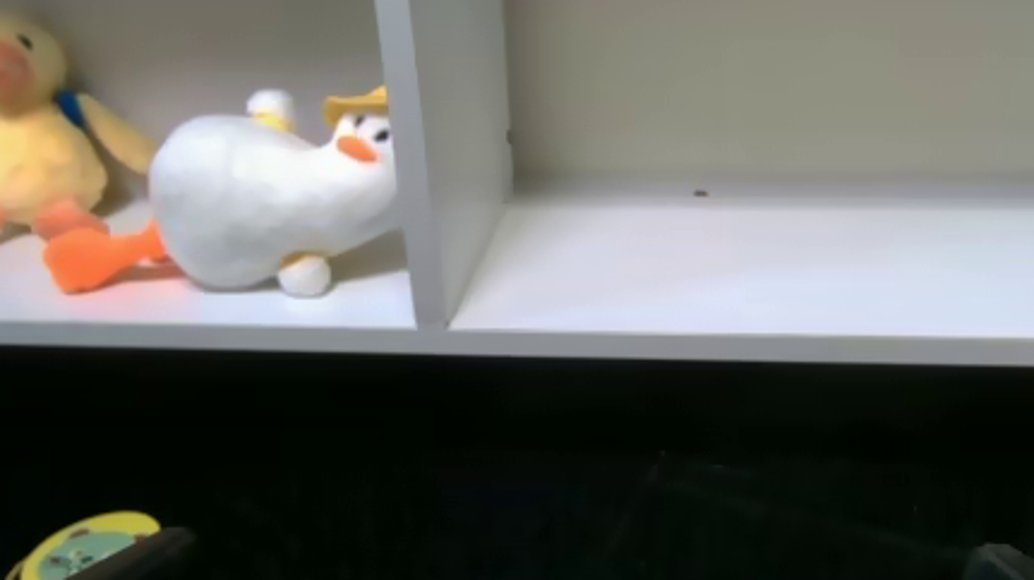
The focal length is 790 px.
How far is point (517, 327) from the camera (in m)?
0.315
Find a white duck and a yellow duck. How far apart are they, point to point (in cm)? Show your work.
White duck: pixel (277, 195), depth ≈ 33.4 cm
Yellow duck: pixel (1, 123), depth ≈ 39.9 cm
Difference in the image plane ≈ 17.4 cm
Depth difference = 39.9 - 33.4 = 6.5 cm
Distance = √(difference in the image plane² + depth difference²) = √(17.4² + 6.5²) = 18.6 cm
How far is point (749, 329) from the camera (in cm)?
30.7
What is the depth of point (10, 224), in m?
0.411
